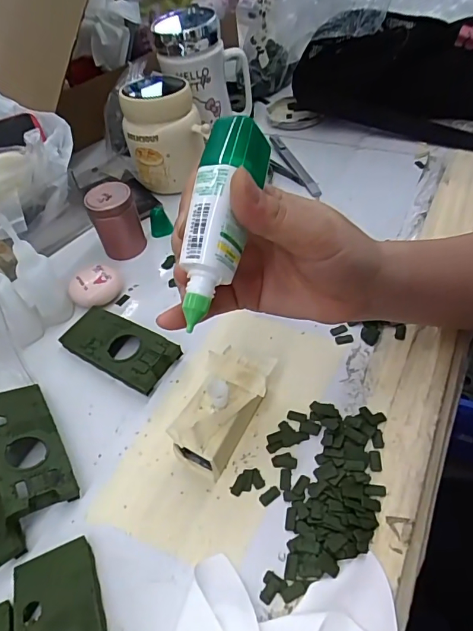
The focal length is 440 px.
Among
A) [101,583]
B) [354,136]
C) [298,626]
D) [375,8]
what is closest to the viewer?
[298,626]

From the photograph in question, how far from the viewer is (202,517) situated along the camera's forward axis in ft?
0.95

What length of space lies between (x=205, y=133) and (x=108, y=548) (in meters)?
0.39

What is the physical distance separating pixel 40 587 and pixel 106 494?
0.210ft

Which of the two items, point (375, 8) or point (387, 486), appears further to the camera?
point (375, 8)

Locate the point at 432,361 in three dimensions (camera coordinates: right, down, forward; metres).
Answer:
(0.150, 0.035, 0.341)

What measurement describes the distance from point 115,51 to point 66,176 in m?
0.25

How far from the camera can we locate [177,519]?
0.958 ft

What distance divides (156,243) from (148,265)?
2.9 centimetres

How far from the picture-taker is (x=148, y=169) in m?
0.50

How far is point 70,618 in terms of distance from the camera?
247mm

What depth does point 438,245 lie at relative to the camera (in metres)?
0.32

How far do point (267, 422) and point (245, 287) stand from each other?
11.6cm

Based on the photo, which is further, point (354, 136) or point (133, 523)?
point (354, 136)

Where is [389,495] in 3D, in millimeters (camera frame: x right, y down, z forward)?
(98, 116, 286)

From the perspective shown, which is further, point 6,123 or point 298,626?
point 6,123

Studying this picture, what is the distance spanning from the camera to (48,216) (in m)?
0.46

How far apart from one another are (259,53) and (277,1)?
0.07 metres

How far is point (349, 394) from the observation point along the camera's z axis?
1.102 feet

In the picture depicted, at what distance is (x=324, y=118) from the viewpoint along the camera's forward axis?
592 mm

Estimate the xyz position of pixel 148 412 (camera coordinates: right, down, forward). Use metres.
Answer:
(-0.069, 0.075, 0.345)

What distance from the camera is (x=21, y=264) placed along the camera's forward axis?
0.38m

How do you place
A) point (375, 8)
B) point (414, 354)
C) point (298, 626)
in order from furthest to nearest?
point (375, 8)
point (414, 354)
point (298, 626)
